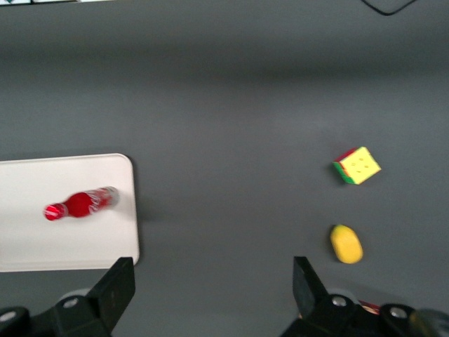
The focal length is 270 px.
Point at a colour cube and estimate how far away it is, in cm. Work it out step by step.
Position in the image: (357, 166)
Edges: (347, 152), (366, 179)
Apparent span = sqrt((366 - 347)^2 + (179 - 152)^2) = 33 px
Real span ≈ 6.6 cm
Depth = focal length * real span / apparent span = 270 * 6.6 / 33 = 54.0 cm
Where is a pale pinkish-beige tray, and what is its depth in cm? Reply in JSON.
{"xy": [42, 246], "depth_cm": 63.6}
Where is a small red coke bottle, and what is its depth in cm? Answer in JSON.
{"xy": [79, 205], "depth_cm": 46.7}
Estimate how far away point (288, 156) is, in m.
0.60
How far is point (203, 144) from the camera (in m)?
0.61
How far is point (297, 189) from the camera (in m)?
0.60
